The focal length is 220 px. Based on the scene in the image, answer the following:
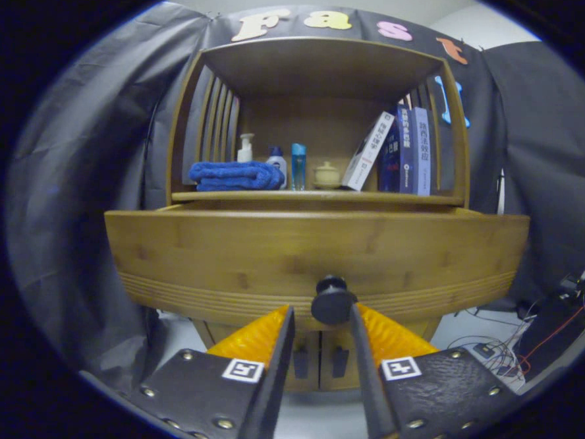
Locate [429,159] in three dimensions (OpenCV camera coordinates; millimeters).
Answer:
(319, -168, 419)

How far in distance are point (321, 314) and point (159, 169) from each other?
0.767 m

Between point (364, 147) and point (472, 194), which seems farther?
point (472, 194)

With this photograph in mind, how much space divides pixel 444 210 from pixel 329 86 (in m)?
0.537

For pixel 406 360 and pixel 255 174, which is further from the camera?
pixel 255 174

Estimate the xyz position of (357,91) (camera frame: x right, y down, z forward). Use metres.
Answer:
(0.189, -0.481, 0.560)

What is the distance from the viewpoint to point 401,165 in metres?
0.459

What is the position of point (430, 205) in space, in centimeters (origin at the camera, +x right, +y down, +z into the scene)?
(24.2, -3.0, 32.6)

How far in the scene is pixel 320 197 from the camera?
12.67 inches

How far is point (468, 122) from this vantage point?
649mm

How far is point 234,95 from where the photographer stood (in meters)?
0.578

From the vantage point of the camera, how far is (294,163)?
583 mm

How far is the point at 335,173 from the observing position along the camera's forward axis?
1.872 feet

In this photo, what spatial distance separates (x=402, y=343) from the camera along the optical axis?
7.9 centimetres

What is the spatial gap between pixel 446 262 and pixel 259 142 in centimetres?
66.8

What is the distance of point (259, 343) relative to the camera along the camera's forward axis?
0.303 feet

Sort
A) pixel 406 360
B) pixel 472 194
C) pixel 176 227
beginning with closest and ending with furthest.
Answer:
pixel 406 360 < pixel 176 227 < pixel 472 194

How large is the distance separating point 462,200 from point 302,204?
29.6 cm

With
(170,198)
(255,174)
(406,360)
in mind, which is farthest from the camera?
(255,174)

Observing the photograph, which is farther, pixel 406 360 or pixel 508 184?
pixel 508 184

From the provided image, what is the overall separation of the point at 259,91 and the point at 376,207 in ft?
1.895

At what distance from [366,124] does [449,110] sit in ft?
1.170

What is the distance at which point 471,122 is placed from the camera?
647 millimetres
